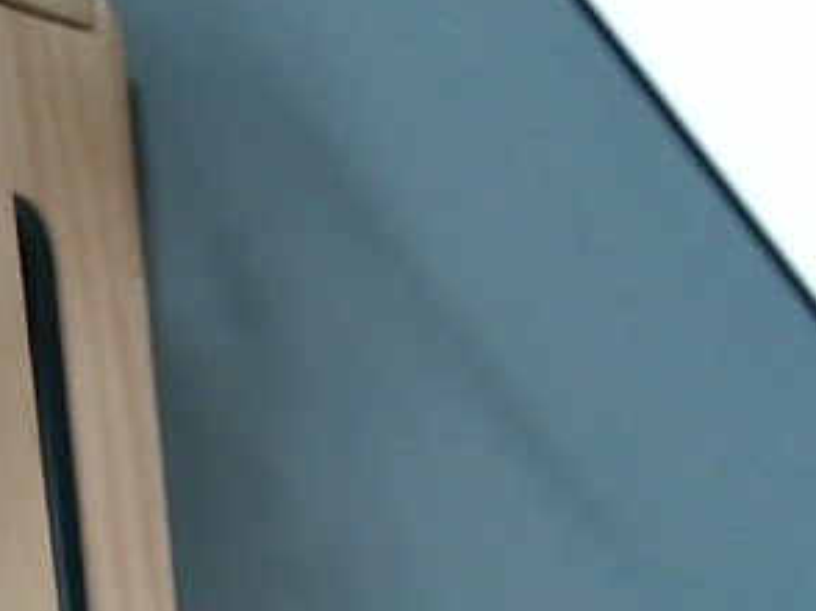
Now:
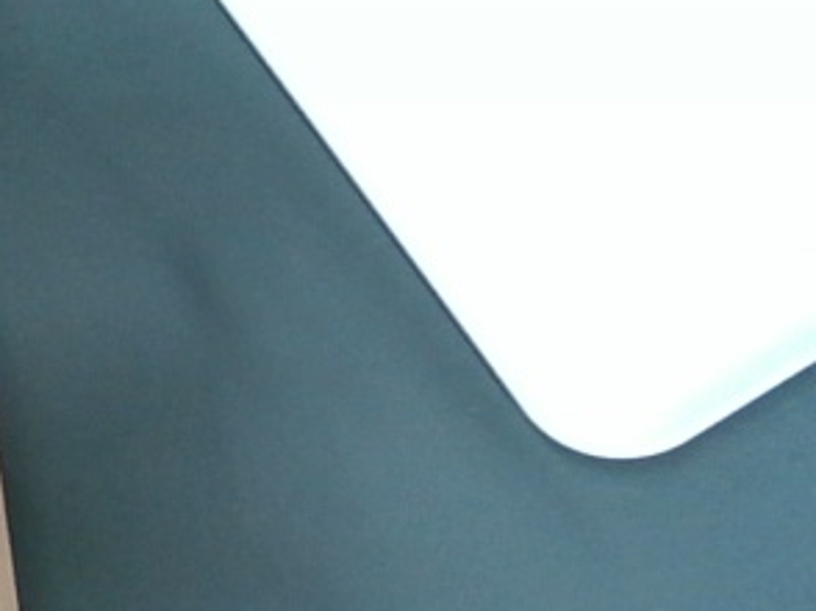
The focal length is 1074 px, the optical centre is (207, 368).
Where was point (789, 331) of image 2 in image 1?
out of view
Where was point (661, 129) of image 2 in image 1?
out of view
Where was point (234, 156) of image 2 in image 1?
[549, 122]
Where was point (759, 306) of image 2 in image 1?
out of view
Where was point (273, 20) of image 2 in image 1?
out of view
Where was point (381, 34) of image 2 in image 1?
out of view
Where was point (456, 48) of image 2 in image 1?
out of view
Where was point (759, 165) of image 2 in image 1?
out of view
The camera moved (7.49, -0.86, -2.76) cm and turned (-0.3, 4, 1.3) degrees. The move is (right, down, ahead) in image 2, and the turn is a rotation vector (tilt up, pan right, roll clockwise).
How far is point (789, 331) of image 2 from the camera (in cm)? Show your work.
Same point in image 1: out of view, so can't triangulate
Depth by eye ≈ 32.8 cm
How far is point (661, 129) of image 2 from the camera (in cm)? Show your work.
Same point in image 1: out of view, so can't triangulate
Depth by eye ≈ 33.1 cm
